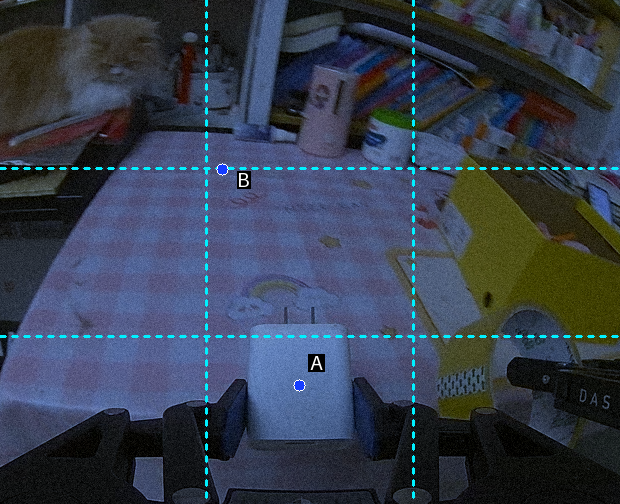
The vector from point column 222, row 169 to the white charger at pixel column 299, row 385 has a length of 48.8 centimeters.
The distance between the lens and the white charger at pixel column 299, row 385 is 13.3 centimeters.
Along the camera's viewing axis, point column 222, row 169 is 56.8 centimeters out.
